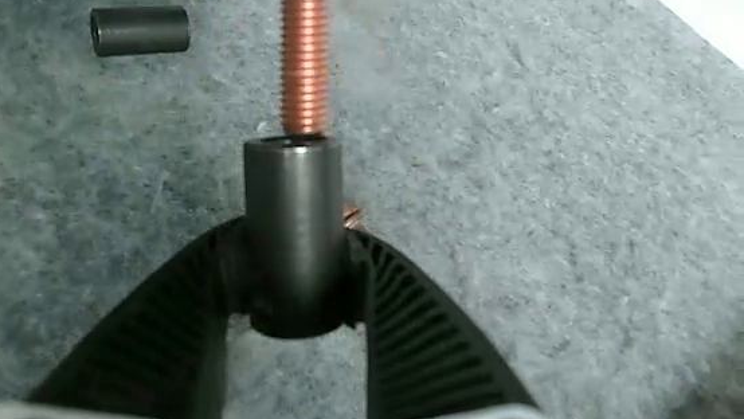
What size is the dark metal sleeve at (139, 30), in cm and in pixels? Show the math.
True size: about 3.4 cm
Endpoints: (92, 32), (188, 29)
Size in the image = sqrt((188 - 92)^2 + (32 - 29)^2) = 96 px
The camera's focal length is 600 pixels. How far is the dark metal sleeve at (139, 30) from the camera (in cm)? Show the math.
Depth = focal length * true size / size in the image = 600 * 3.4 / 96 = 21.2 cm
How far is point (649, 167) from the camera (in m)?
0.297
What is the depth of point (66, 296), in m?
0.170
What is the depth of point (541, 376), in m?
0.208
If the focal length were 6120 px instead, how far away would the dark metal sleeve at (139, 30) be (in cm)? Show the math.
Depth = focal length * true size / size in the image = 6120 * 3.4 / 96 = 216.8 cm
